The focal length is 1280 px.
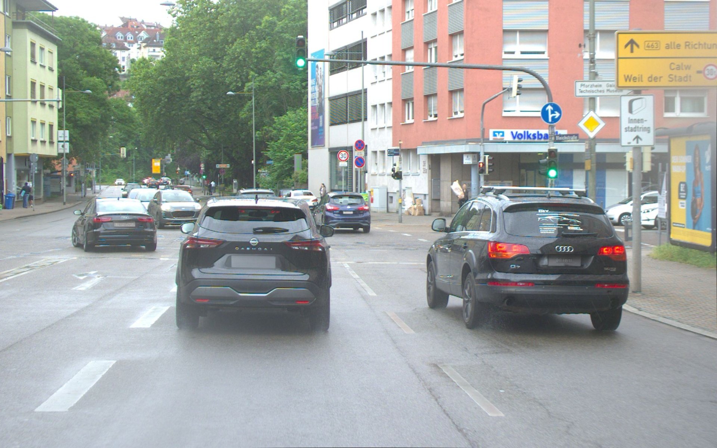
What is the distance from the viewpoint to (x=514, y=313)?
1569 cm

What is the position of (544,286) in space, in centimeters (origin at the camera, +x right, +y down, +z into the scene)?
(220, 78, 1495)

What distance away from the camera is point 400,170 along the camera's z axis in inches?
2941

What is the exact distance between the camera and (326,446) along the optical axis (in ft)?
27.4

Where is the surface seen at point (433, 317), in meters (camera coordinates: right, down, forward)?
(1.09, 1.36, 17.89)

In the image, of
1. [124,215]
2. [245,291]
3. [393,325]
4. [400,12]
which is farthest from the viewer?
[400,12]

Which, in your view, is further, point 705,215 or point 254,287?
point 705,215

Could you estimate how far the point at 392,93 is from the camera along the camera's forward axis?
75797 mm

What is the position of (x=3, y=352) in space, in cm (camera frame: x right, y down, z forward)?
(-353, 132, 1279)

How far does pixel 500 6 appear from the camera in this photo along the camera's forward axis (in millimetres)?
60460

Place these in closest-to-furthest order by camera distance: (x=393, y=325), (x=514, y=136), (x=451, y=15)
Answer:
(x=393, y=325), (x=514, y=136), (x=451, y=15)

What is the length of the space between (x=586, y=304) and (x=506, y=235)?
4.35ft

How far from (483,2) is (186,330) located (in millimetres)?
48135

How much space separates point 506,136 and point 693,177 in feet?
94.7

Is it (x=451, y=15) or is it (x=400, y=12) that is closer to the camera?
(x=451, y=15)

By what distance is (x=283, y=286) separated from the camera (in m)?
14.2

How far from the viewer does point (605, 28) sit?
6084 centimetres

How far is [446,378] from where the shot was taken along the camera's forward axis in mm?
11664

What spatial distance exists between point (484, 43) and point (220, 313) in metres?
47.7

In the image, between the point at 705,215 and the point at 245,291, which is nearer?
the point at 245,291

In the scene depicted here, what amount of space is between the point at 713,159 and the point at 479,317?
1516cm

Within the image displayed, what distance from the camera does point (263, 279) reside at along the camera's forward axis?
46.5 feet

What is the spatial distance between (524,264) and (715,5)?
49.6 m
